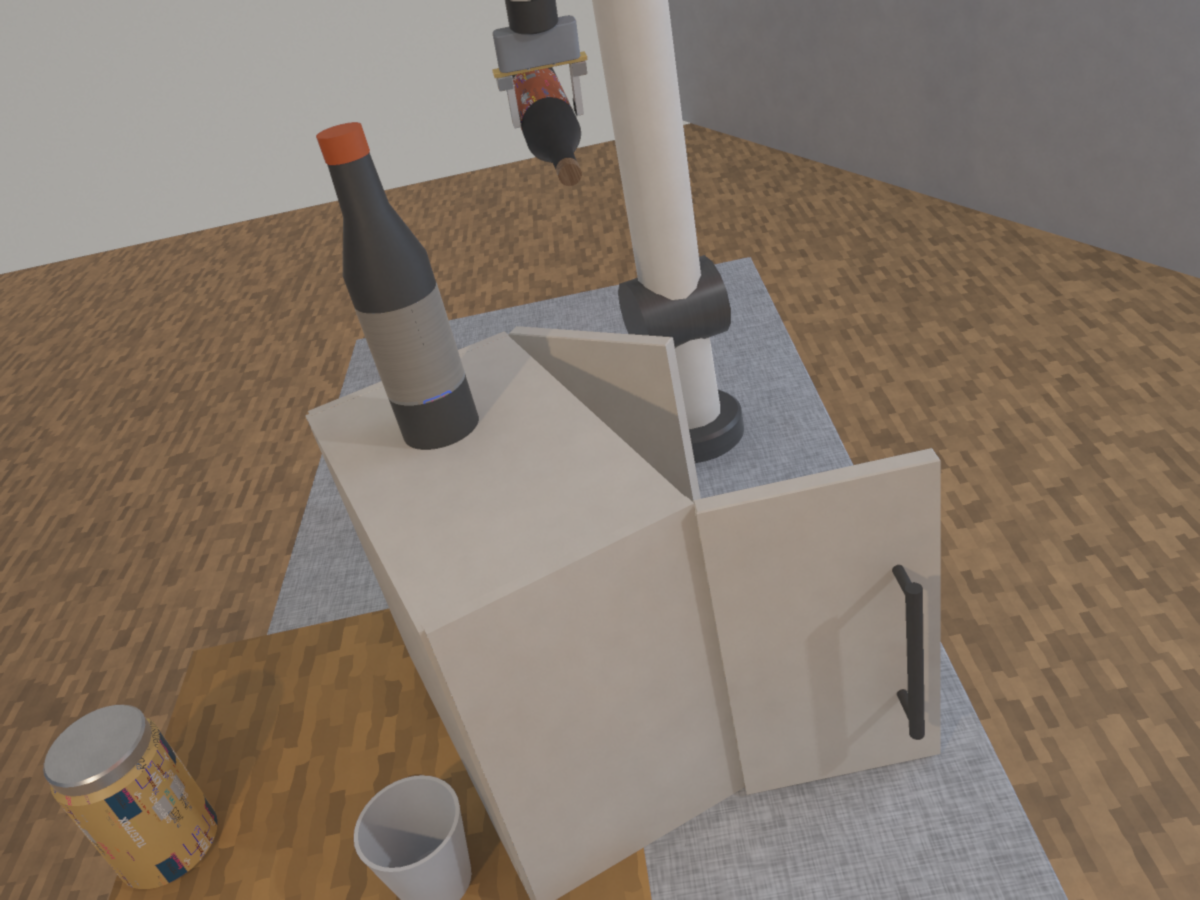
Work out how far the jar located at column 131, row 796 is from the camera's viewpoint.
(A) 17 centimetres
(B) 36 centimetres
(C) 75 centimetres
Answer: (C) 75 centimetres
How much distance separates the camera from the cup located at column 412, row 836?
(A) 77 centimetres
(B) 169 centimetres
Answer: (A) 77 centimetres
How far from the camera would you say the bottle located at column 397, row 301 is?
(A) 66 centimetres
(B) 122 centimetres
(C) 36 centimetres
(D) 20 centimetres
Answer: (A) 66 centimetres
Between pixel column 474, row 355 and pixel column 138, row 390, what's closest to the camera?
(A) pixel column 138, row 390
(B) pixel column 474, row 355
Answer: (B) pixel column 474, row 355
how far is the jar located at column 131, row 796 from the bottle located at column 397, row 301 in real life
(A) 44 centimetres
(B) 11 centimetres
(C) 86 centimetres
(D) 22 centimetres
Answer: (A) 44 centimetres
What distance is pixel column 85, row 708 from the camera at?
(A) 333 centimetres
(B) 230 centimetres
(C) 698 centimetres
(D) 482 centimetres
Answer: (B) 230 centimetres
So how far is the cup located at column 412, row 836 from pixel column 459, row 210?
(A) 919 centimetres
(B) 190 centimetres
(C) 86 centimetres
(D) 418 centimetres
Answer: (D) 418 centimetres
